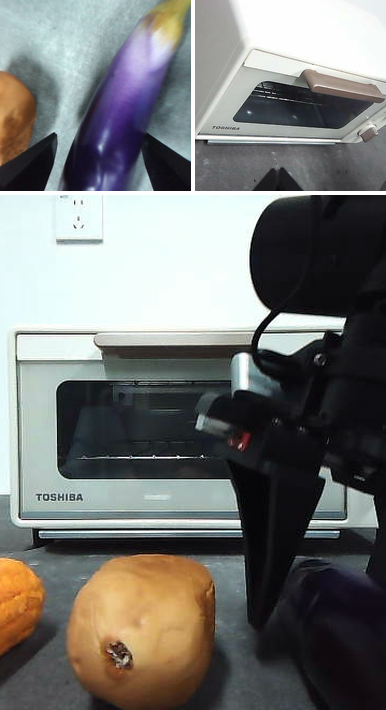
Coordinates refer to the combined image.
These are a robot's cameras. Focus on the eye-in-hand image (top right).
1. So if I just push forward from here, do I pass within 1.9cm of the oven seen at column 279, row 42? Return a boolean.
False
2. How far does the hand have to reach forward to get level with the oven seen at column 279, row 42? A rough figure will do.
Projected onto the approach axis, the distance from the fingertips to the oven seen at column 279, row 42 comes to 17cm.
